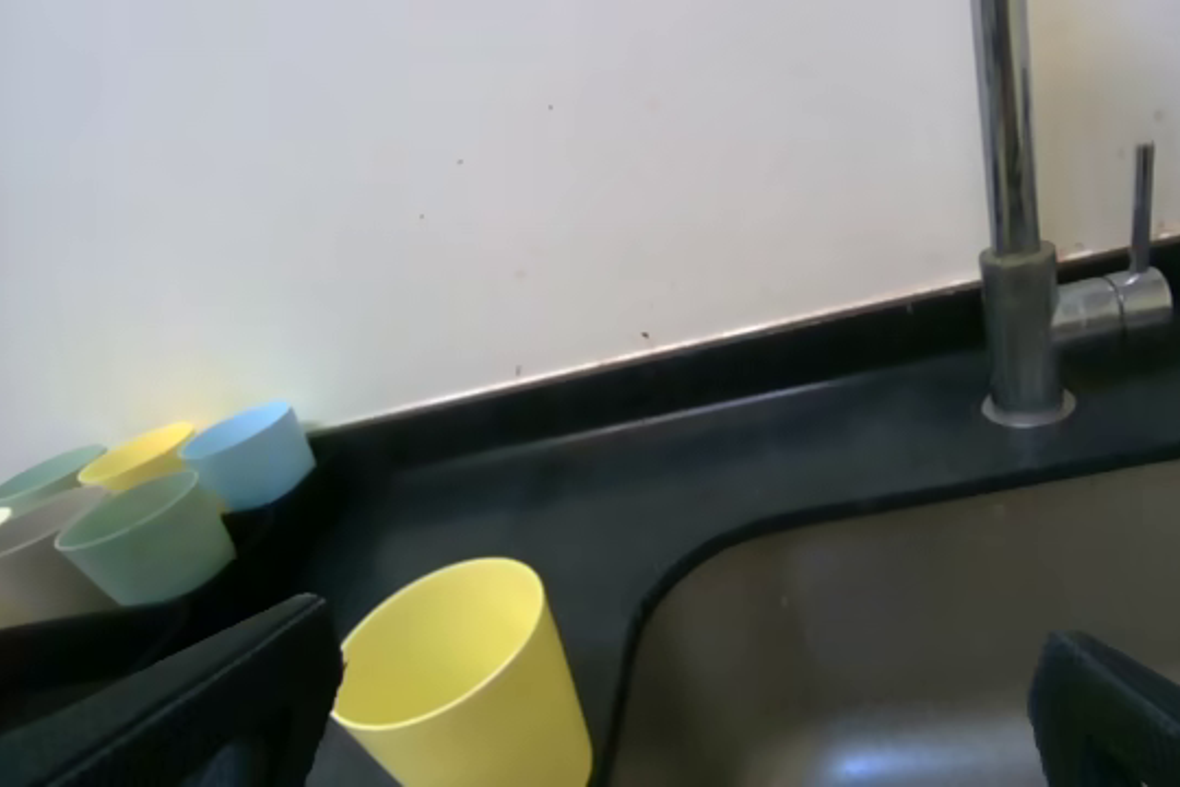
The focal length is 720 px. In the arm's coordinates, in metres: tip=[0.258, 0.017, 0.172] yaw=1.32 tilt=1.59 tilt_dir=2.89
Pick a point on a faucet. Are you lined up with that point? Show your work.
Faucet: at (1045, 315)
Spot straight below the gripper: below the image
Offset right in the image ≈ 0.158 m
Offset up in the image ≈ 0.288 m
Image right, in the arm's axes = (cos(yaw), sin(yaw)) = (cos(1.32), sin(1.32)) = (0.248, 0.969)
Image up, in the arm's axes = (-sin(yaw), cos(yaw)) = (-0.969, 0.248)
Move = offset right × image right + offset up × image up = 0.158 × (0.248, 0.969) + 0.288 × (-0.969, 0.248) = (-0.240, 0.225) m
Goal = tip + move = (0.258, 0.017) + (-0.240, 0.225) = (0.018, 0.242) m
Distance to move = √((-0.240)² + 0.225²) = 0.329 m
Lined up (within 0.02 m)? 0.329 ≥ 0.02, so no
